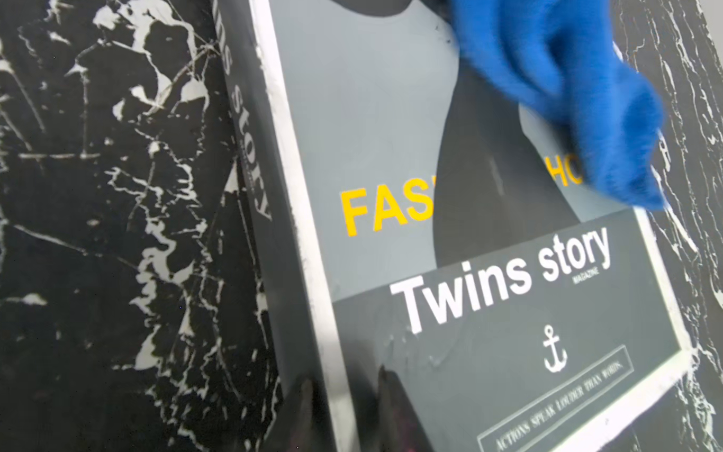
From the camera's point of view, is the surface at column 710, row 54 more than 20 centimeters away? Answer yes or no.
yes
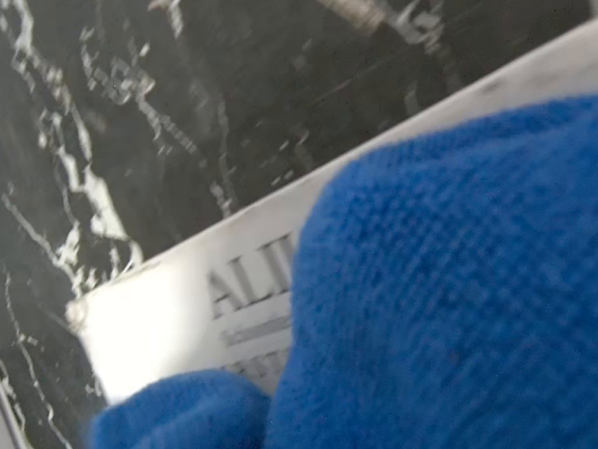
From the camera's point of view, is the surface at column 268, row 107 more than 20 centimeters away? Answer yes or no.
no
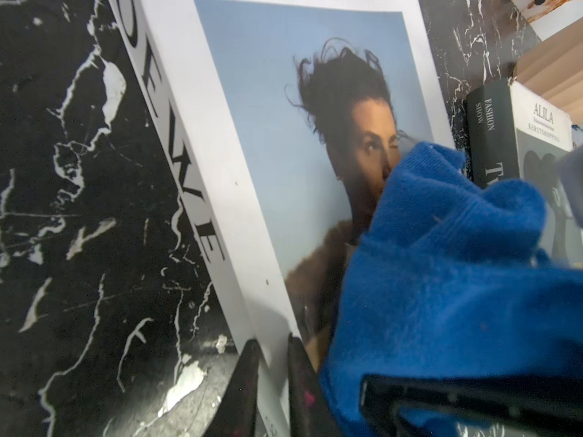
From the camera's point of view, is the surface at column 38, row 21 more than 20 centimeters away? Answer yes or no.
no
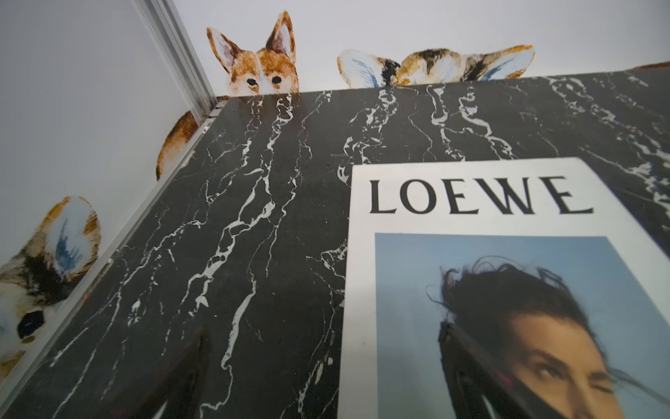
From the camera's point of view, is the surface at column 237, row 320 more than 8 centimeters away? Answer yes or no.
yes
